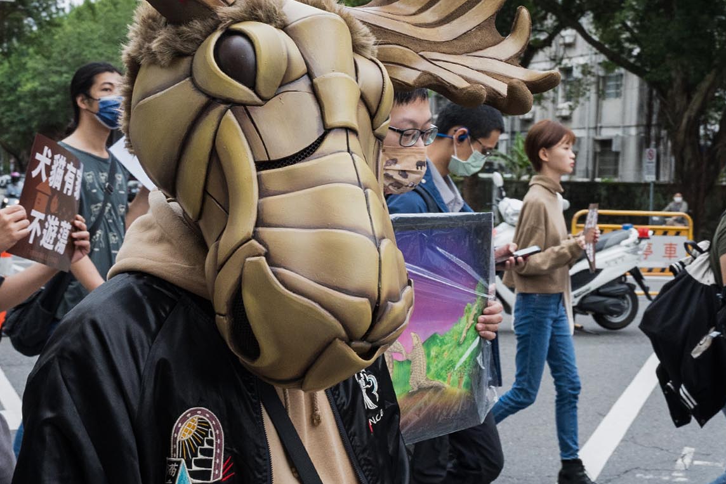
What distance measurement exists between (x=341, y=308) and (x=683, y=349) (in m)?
3.57

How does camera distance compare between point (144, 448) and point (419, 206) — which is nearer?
point (144, 448)

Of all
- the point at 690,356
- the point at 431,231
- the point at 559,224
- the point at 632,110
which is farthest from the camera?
the point at 632,110

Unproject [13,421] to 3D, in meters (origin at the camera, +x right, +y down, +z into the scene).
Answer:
(-2.35, 1.21, 7.20)

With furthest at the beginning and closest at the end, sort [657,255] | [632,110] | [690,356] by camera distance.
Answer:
1. [632,110]
2. [657,255]
3. [690,356]

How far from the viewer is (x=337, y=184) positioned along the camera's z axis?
1.47 meters

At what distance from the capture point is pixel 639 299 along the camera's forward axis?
1495cm

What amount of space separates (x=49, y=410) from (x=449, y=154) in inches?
128

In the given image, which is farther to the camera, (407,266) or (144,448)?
(407,266)

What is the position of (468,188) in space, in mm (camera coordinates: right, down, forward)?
(3153, -1620, 32775)

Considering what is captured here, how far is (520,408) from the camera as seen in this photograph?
584 cm

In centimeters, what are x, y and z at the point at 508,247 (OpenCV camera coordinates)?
(81, 3, 607)

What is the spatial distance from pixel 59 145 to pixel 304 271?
245 cm

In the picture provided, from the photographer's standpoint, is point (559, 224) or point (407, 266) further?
point (559, 224)

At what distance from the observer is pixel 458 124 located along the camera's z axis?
4.73 meters

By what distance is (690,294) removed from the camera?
15.7ft

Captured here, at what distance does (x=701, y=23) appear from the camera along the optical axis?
68.3ft

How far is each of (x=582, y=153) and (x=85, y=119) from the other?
135ft

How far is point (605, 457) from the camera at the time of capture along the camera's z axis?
22.3ft

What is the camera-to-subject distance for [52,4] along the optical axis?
30.6 meters

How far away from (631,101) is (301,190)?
42.2 metres

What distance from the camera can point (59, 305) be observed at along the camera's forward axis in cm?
399

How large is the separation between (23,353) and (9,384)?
4965mm
